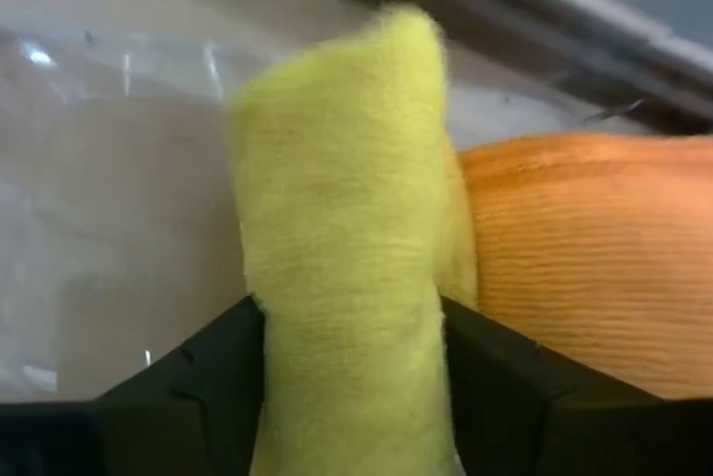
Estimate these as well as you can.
1. For alignment with the yellow towel roll at pixel 343,226, how should the TCP move across and up or down in its own frame? Roughly is fine.
5 millimeters to the left, then 28 millimeters up
2. Looking at the image, is the orange towel roll at pixel 609,251 situated on the gripper's left or right?
right
3. Which way in the onboard image, up or down, gets the tool pointing at the orange towel roll at pixel 609,251?
up
